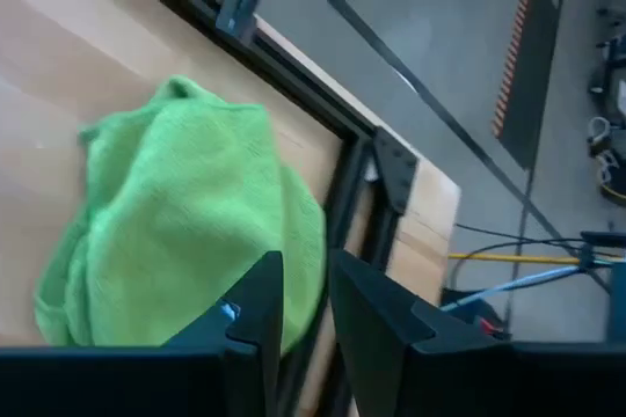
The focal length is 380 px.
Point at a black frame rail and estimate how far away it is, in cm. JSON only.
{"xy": [223, 19], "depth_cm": 24.2}
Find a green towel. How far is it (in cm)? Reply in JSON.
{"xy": [199, 203], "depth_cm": 20.7}
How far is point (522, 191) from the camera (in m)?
2.418
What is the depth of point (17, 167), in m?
0.197
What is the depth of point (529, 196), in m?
2.478
